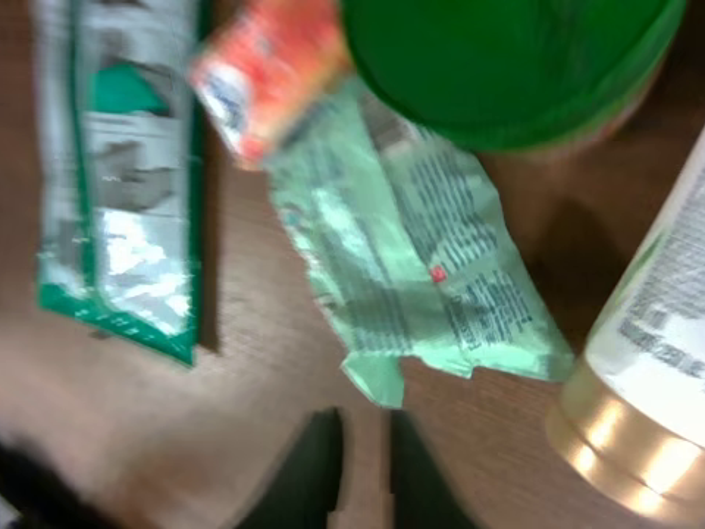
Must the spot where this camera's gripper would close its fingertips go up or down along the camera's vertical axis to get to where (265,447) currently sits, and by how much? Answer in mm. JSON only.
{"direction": "down", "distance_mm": 62}

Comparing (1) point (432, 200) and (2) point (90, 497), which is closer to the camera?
(1) point (432, 200)

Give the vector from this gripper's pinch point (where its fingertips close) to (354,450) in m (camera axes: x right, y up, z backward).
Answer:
(0.001, -0.053, -0.129)

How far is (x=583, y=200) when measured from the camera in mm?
161

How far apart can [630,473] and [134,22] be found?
264mm

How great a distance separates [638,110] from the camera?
149mm

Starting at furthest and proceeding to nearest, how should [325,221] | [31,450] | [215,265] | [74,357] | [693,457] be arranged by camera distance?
[31,450]
[74,357]
[215,265]
[325,221]
[693,457]

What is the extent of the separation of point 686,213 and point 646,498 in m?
0.074

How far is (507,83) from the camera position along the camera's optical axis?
0.296ft

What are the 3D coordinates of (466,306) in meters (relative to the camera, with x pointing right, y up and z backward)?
(0.037, -0.013, -0.153)

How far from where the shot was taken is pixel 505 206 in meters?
0.174

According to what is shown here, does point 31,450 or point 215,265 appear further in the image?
point 31,450

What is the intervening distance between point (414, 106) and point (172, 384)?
24.1 cm

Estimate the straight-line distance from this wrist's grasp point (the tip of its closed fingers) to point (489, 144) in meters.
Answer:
0.066

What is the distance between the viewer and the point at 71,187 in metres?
0.271

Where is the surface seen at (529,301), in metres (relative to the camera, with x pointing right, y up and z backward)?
(0.056, -0.012, -0.151)

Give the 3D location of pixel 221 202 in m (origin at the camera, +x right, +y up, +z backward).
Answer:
(-0.067, 0.032, -0.242)

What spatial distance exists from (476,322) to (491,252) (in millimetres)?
24

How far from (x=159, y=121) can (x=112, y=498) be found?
265 millimetres

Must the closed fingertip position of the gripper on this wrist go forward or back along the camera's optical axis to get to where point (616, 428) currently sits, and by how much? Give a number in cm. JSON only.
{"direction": "forward", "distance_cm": 3.0}

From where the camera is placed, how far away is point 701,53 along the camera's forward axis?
140 millimetres

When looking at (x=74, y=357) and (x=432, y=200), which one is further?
(x=74, y=357)

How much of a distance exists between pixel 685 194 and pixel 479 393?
4.17 inches

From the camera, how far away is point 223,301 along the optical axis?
251 mm

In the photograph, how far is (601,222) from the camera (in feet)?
0.523

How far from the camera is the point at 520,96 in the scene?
9.0cm

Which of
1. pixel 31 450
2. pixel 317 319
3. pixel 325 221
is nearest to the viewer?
pixel 325 221
